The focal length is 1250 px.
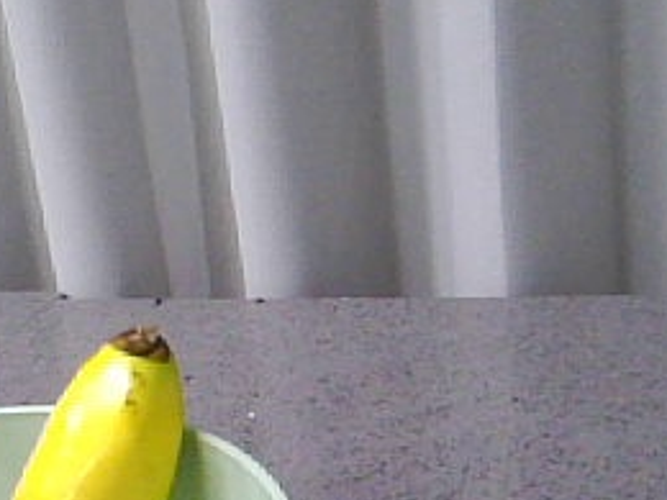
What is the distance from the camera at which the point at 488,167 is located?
690 mm

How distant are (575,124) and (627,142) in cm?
3.0

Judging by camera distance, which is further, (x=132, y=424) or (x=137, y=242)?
(x=137, y=242)

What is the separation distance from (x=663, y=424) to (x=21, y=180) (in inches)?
16.24

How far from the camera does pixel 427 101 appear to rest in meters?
0.700

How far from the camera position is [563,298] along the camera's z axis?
699mm

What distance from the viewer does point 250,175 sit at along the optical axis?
725mm

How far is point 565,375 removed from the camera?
606mm

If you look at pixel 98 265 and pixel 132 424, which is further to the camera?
pixel 98 265

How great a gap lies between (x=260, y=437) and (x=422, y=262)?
20.2 cm

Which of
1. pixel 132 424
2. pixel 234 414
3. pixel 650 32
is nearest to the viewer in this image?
pixel 132 424

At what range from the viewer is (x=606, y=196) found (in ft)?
2.305

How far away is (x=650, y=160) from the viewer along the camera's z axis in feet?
2.270

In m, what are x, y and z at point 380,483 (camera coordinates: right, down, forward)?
(0.019, 0.096, 0.522)

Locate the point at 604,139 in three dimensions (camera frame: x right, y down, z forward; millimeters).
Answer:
(141, -58, 691)

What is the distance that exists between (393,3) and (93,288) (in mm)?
258

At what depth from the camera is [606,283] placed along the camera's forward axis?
2.368 ft

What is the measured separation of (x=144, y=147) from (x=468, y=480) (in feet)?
1.058

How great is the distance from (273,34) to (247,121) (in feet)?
0.170

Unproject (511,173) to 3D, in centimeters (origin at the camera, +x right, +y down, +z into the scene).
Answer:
(9.4, -4.1, 68.8)

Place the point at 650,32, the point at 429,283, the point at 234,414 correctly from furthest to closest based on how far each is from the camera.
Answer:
the point at 429,283 > the point at 650,32 > the point at 234,414

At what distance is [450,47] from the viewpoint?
677 mm

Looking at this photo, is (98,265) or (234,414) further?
(98,265)
